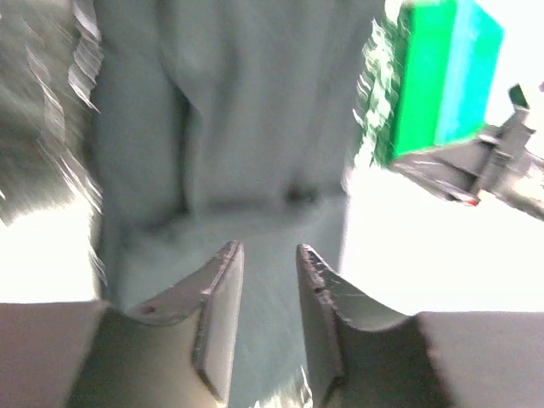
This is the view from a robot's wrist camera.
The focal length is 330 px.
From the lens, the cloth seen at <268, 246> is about 31.1 cm away.
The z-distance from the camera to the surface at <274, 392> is 38.4 cm.
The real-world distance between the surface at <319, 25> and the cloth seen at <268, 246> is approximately 20.3 cm.
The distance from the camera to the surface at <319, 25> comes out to 28.9 cm.
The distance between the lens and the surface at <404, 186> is 58.6 cm.
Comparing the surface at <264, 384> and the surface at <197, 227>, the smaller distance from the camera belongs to the surface at <197, 227>.
